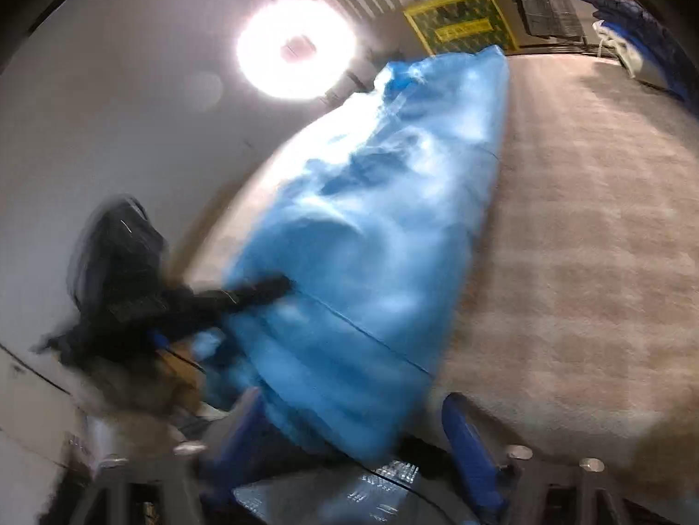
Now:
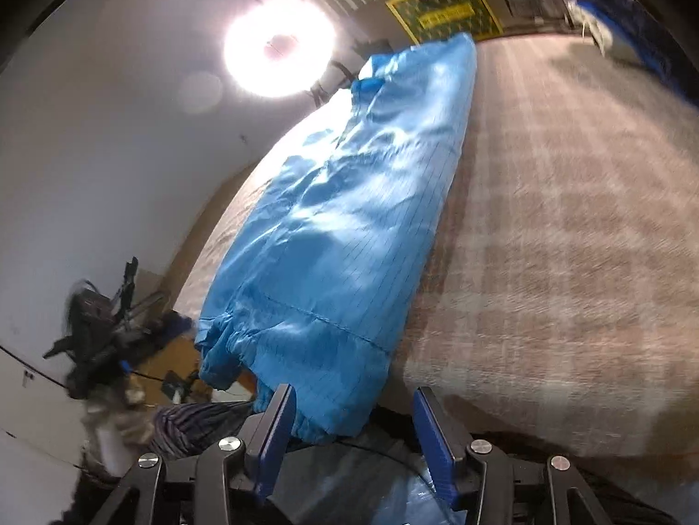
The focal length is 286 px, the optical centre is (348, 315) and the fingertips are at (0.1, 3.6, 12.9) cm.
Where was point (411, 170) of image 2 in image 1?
[444, 173]
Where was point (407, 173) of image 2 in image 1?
[440, 176]
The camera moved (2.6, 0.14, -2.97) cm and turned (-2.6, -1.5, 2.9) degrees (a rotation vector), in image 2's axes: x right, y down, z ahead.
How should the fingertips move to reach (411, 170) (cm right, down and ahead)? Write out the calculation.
Match in image 1: (444, 173)
Lens distortion: too large to triangulate
Estimated depth ≈ 18.1 cm
Right of the camera ≈ 4.5 cm
Down from the camera ≈ -10.3 cm
From the fingertips = (right, down, depth) - fingertips = (4.5, -10.3, 18.1) - (0.1, 3.6, 12.9) = (4.4, -13.9, 5.2) cm
Is that point where the fingertips would close? no
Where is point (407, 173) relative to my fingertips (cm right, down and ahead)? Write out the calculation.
Match in image 1: (440, 176)
Lens distortion: too large to triangulate
Estimated depth ≈ 18.1 cm
Right of the camera ≈ 4.2 cm
Down from the camera ≈ -10.0 cm
From the fingertips = (right, down, depth) - fingertips = (4.2, -10.0, 18.1) - (0.1, 3.6, 12.9) = (4.1, -13.6, 5.2) cm
Is that point where the fingertips would close? no
